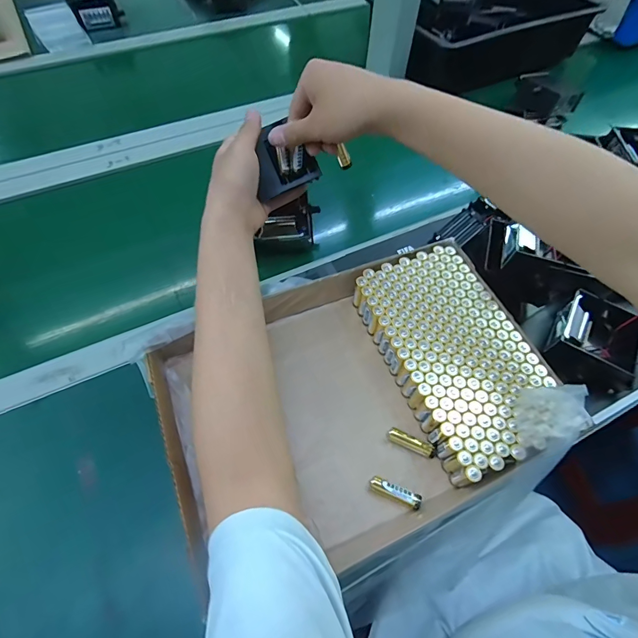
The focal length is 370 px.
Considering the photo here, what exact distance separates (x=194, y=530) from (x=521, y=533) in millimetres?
338

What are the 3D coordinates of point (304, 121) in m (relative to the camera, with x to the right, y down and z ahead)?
(-0.015, -0.202, 0.384)

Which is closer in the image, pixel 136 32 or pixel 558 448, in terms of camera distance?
pixel 558 448

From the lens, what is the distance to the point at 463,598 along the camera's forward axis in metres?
0.37

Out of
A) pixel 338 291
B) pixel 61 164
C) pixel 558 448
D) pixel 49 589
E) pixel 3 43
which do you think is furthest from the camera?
pixel 3 43

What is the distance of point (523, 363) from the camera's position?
0.39 metres

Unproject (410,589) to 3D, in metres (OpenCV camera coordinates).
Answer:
(0.096, 0.283, 0.393)

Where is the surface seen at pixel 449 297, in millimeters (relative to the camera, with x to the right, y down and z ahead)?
(150, -25, 429)

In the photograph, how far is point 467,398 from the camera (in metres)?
0.37

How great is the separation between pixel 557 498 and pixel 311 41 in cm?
178.2

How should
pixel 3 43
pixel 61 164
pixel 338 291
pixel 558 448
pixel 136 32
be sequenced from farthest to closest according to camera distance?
pixel 136 32
pixel 3 43
pixel 61 164
pixel 338 291
pixel 558 448

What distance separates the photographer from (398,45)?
655mm

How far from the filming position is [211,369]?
1.061ft

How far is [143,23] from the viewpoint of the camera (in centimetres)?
90.5

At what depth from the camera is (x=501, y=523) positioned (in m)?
0.41

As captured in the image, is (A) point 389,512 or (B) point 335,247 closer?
(A) point 389,512

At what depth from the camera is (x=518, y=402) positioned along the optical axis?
1.207ft

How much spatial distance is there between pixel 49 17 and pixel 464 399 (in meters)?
1.17

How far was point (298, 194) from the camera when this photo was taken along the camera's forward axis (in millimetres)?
460

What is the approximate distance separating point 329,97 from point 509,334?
0.31 m

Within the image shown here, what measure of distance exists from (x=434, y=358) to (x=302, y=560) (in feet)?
0.73
